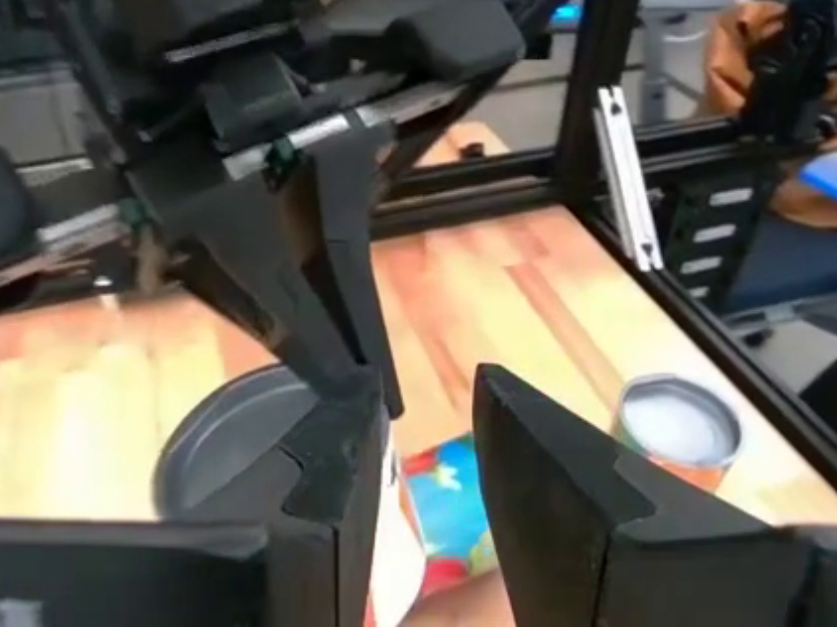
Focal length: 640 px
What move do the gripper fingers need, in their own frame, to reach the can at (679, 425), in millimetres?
Roughly 158 millimeters to the right, 137 millimeters down and 199 millimeters forward.
